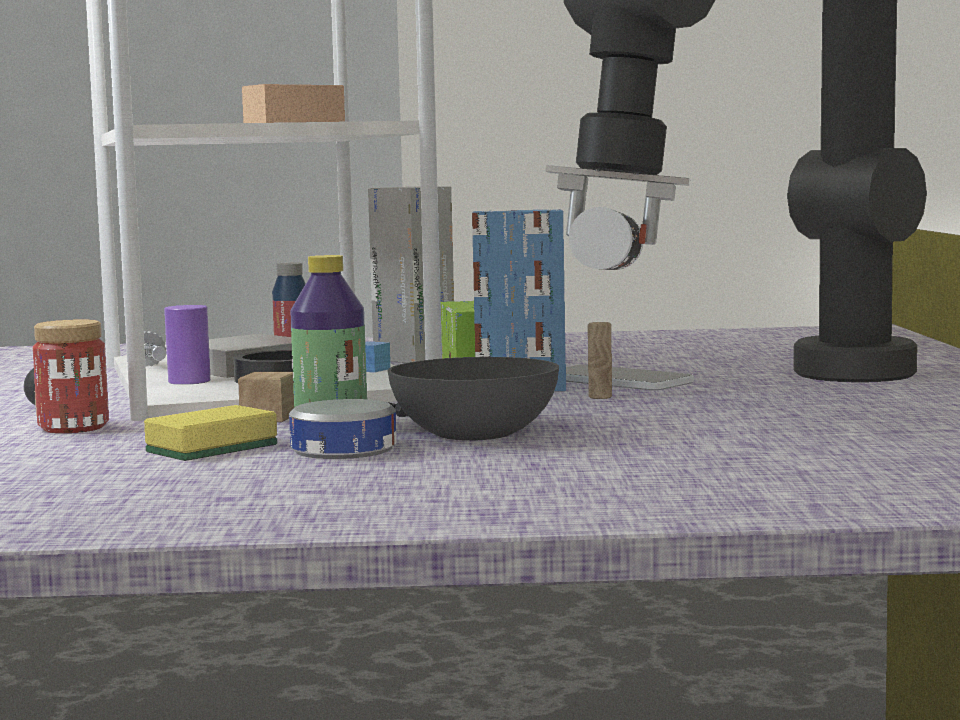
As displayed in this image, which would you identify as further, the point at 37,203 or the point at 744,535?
the point at 37,203

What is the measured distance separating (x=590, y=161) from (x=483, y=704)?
4.099 feet

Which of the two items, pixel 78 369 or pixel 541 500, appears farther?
pixel 78 369

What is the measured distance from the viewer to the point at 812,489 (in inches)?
40.41

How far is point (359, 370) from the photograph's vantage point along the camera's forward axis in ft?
4.237

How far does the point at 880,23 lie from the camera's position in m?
1.478

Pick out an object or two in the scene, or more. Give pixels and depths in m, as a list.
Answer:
- bottle (328, 336): 1.272 m
- jar (70, 376): 1.303 m

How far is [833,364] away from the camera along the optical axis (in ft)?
4.931

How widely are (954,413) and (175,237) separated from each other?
4856mm

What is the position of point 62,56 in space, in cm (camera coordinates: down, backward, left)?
(-108.3, -536.3, 148.9)

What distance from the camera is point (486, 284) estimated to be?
4.827 feet

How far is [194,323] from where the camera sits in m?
1.502

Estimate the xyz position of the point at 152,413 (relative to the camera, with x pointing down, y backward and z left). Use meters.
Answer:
(0.049, -1.382, 0.301)

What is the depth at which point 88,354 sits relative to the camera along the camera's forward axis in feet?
4.293

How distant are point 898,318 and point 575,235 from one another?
858 mm

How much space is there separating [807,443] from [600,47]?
15.07 inches

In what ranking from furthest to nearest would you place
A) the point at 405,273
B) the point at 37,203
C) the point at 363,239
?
the point at 363,239
the point at 37,203
the point at 405,273

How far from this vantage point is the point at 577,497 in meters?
1.019
